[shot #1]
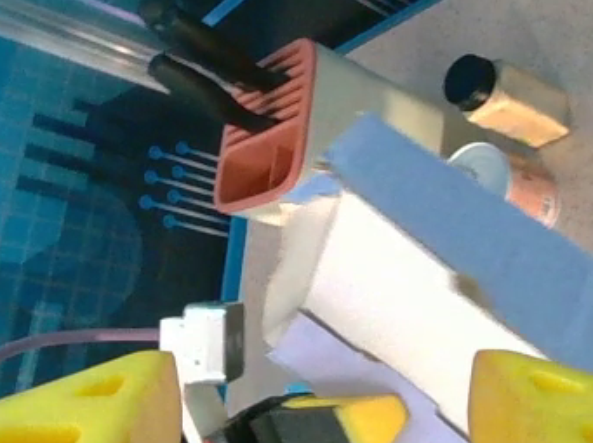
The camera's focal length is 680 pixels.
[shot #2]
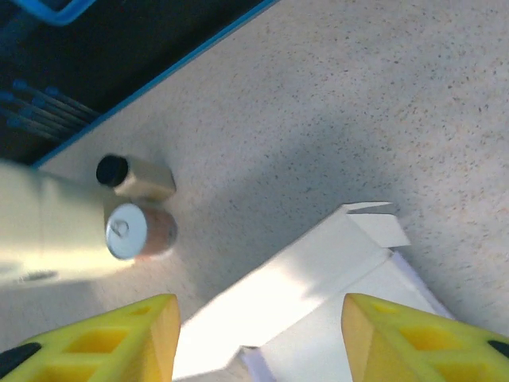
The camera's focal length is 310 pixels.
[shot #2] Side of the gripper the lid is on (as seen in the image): left
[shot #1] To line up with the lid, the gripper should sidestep right.
